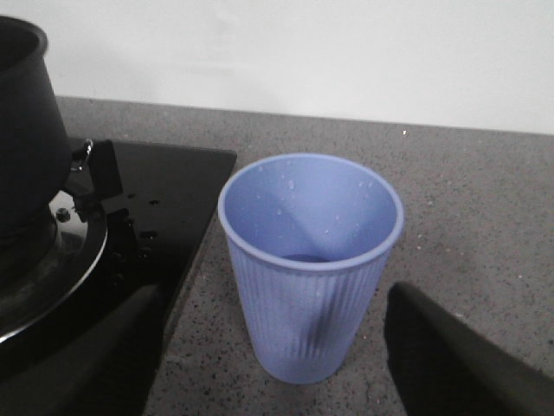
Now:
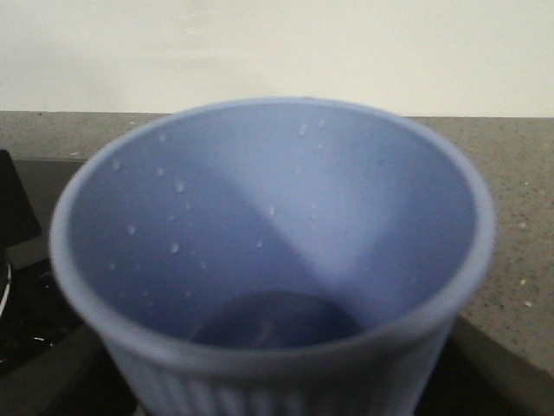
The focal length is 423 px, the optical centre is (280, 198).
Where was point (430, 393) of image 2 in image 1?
on the gripper
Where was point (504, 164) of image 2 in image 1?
[430, 161]
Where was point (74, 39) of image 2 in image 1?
[124, 46]
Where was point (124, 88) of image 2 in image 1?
[159, 85]
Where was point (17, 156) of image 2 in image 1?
[83, 135]
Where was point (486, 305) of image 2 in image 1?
[394, 247]
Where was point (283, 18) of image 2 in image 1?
[283, 44]
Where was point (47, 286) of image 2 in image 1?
[129, 224]
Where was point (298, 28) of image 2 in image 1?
[293, 51]
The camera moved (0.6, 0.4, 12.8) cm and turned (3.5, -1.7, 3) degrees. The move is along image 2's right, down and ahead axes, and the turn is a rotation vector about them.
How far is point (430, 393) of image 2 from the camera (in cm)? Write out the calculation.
In image 1: it moves with the camera, so can't triangulate
Estimated depth ≈ 6.8 cm
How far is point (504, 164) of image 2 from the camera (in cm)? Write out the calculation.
In image 1: (430, 161)
Lens distortion: small
Without the rotation = (430, 161) rotated by (-3.5, 1.7, -3) degrees = (442, 178)
Disparity in x = 442 - 504 = -62 px
Pixels from centre = 442 - 280 = 162 px
Depth = (focal length · move right - pixels from centre · move ahead) / disparity = (423 · 0.6 - 162 · 12.8) / (-62) = (253.8 - 2073.6) / (-62) = -1819.8 / (-62) = 29.4 cm
